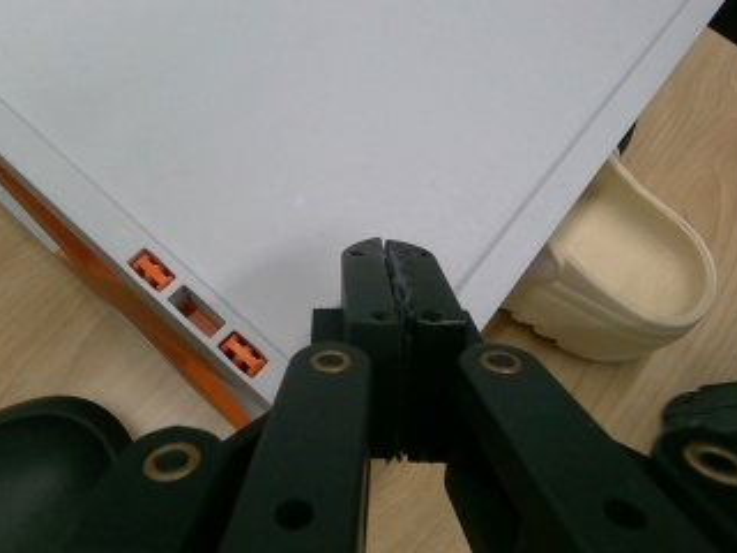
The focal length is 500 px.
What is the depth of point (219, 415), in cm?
25.8
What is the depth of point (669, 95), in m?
0.397
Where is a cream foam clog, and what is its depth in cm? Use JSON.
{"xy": [613, 293], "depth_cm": 24.2}
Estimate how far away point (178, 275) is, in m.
0.107
